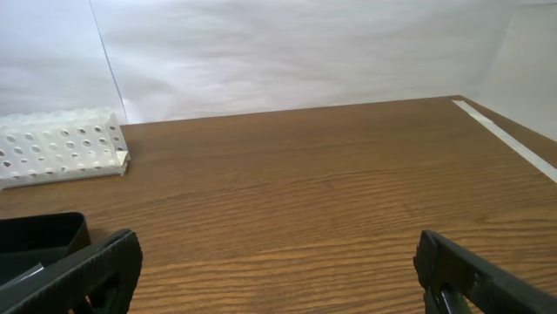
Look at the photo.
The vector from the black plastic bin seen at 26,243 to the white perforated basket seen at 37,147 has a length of 15 centimetres.
